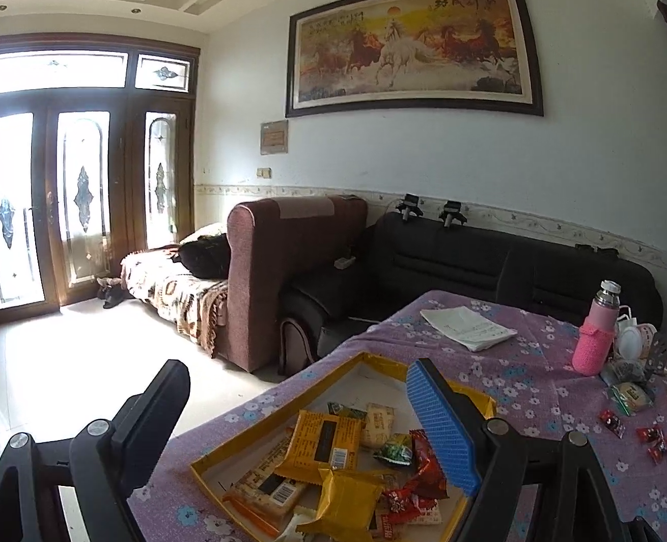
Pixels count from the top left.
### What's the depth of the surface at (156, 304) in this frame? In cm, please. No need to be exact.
203 cm.

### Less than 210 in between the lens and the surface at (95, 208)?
Yep.

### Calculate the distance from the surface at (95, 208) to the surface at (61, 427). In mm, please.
2161 mm.

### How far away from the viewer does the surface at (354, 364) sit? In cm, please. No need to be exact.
46 cm.

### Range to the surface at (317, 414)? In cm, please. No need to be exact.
33 cm.

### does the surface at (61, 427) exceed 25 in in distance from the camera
Yep.

